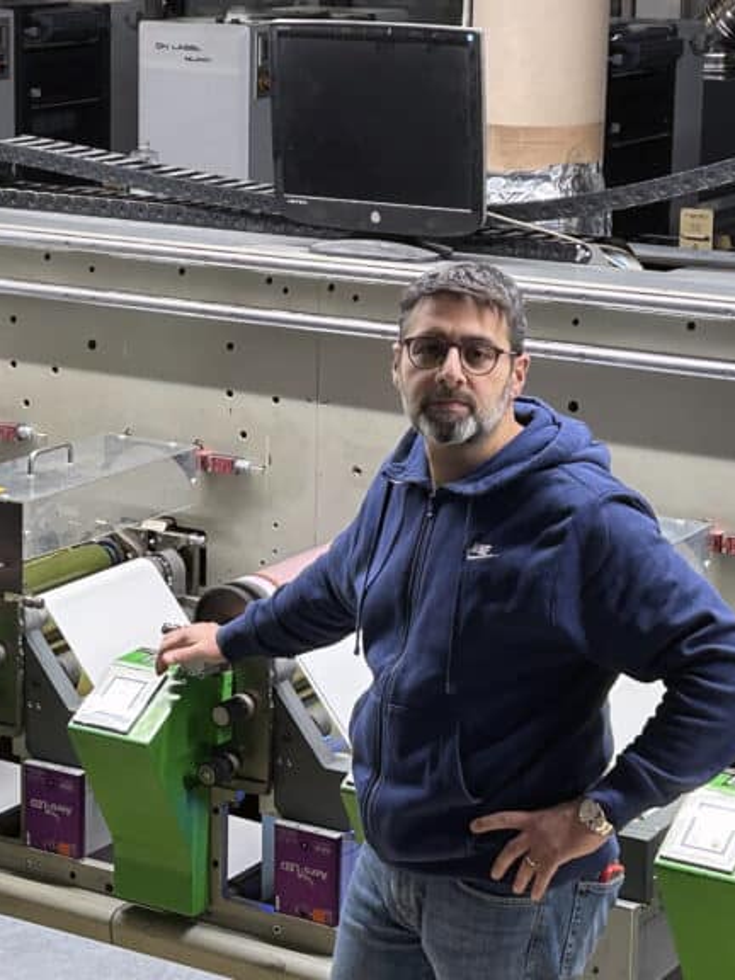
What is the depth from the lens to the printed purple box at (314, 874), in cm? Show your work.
Edges: (314, 827), (314, 922)
Real size across the line of sight ≈ 16.5 cm
Apparent size = 922 − 827 = 95 px
Focal length ≈ 2280 px
Distance = focal length × real size / apparent size = 2280 × 16.5 / 95 = 396.0 cm
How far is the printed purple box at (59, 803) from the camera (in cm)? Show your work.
Edges: (65, 766), (65, 856)
Real size across the line of sight ≈ 16.8 cm
Apparent size = 856 − 766 = 90 px
Distance = focal length × real size / apparent size = 2280 × 16.8 / 90 = 425.6 cm
